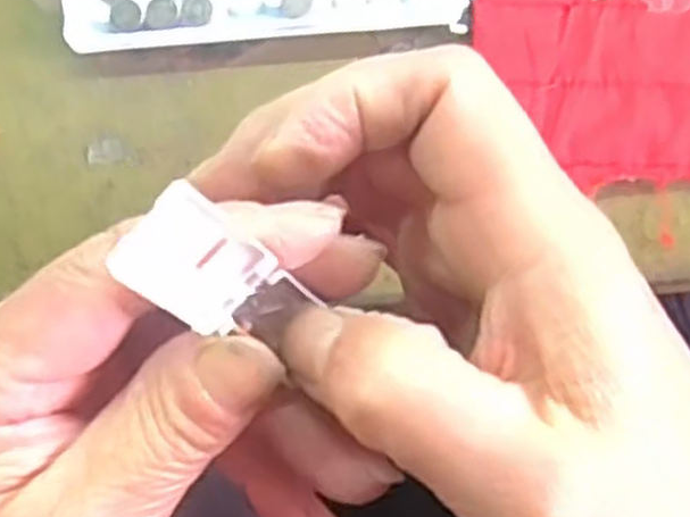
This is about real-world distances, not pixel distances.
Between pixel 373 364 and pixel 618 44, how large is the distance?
7.72 inches

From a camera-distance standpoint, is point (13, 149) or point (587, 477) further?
point (13, 149)

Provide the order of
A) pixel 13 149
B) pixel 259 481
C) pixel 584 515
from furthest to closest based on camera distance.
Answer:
pixel 13 149
pixel 259 481
pixel 584 515

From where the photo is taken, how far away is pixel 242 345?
164 millimetres

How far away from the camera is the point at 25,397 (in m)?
0.160

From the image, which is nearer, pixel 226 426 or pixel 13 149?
pixel 226 426

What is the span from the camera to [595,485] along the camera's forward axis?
16.0cm

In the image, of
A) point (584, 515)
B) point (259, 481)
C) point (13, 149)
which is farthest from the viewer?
point (13, 149)

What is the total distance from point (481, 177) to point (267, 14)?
152 mm

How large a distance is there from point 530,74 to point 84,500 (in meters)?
0.205

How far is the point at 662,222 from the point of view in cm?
30.2

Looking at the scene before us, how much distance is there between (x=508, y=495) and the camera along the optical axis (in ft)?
0.516

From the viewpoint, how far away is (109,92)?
290 millimetres

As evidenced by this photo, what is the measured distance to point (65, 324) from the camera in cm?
16.1

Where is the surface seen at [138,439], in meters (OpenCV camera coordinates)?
(-0.038, 0.033, 0.165)

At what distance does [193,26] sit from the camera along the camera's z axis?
28.8cm

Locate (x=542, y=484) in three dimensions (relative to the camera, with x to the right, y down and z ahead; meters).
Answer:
(0.032, 0.037, 0.157)

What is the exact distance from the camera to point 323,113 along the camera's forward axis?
17.2cm

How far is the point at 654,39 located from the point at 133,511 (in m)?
0.238

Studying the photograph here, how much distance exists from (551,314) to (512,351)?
11 millimetres

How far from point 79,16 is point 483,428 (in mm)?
197

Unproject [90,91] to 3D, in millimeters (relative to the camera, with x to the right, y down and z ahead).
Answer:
(-84, -55, 290)

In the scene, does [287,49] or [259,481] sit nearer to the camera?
[259,481]
